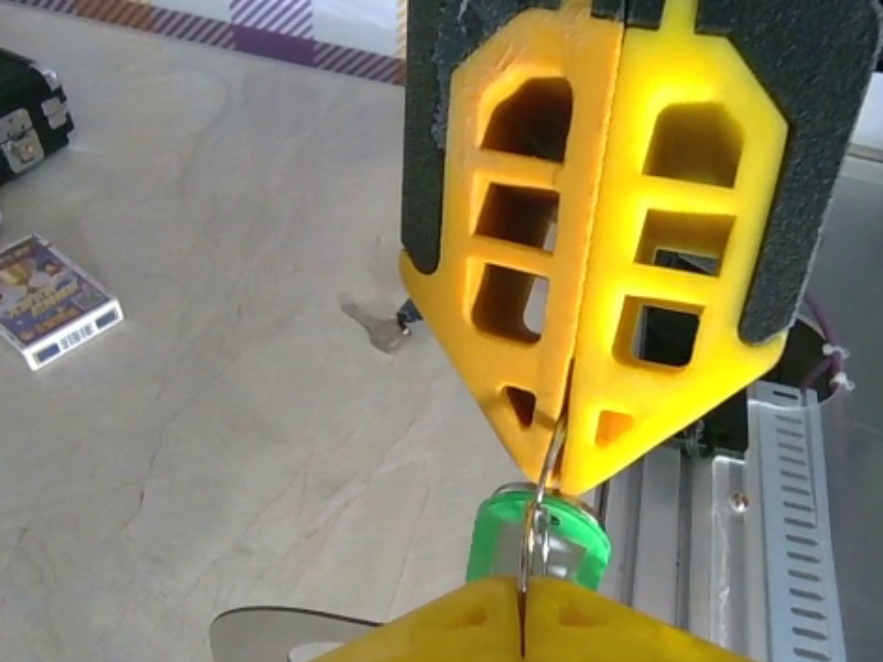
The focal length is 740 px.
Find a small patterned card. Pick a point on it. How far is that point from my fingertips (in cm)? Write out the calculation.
Where the fingertips would meet: pixel (522, 622), depth ≈ 9.3 cm
Small patterned card: pixel (42, 302), depth ≈ 43.7 cm
Ahead = object depth − fingertip depth = 43.7 − 9.3 = 34.4 cm
Right of the fingertips ≈ -28.5 cm
Down from the fingertips ≈ -6.0 cm
Straight-line distance = √(ahead² + right² + down²) = √(34.4² + (-28.5)² + (-6.0)²) = 45.1 cm
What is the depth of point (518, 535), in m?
0.107
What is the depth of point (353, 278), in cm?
51.2
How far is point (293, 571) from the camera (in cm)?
36.8
